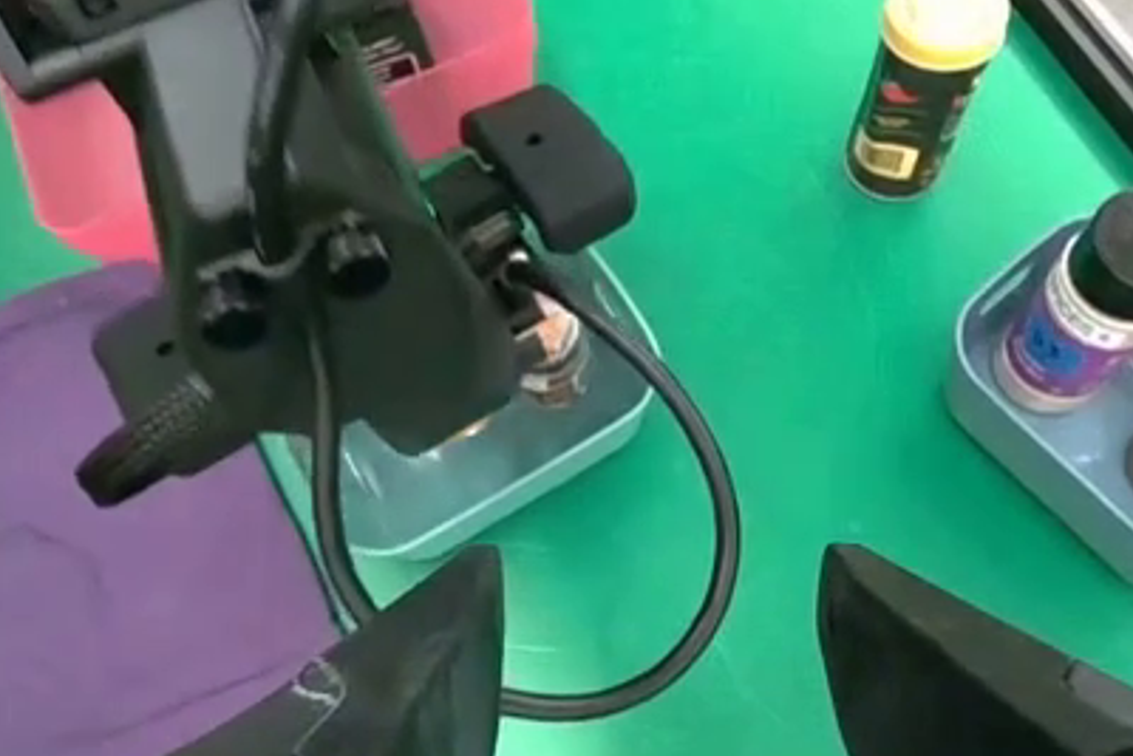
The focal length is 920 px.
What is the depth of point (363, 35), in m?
0.44
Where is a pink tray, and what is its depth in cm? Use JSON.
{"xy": [471, 1], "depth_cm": 51.1}
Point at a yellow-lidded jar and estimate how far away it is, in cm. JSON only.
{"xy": [950, 1], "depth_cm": 37.3}
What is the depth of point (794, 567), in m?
0.41
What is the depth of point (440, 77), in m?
0.44
